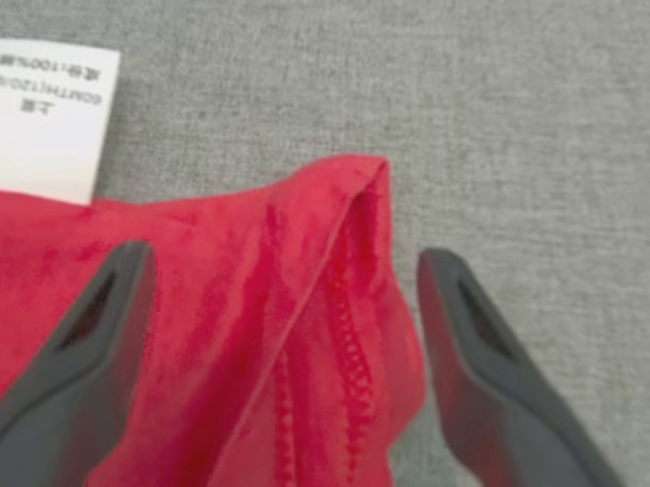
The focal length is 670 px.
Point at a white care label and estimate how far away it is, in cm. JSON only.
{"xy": [36, 92], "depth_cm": 12.4}
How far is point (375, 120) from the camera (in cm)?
14.2
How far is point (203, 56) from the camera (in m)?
0.147
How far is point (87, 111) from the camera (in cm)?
12.4
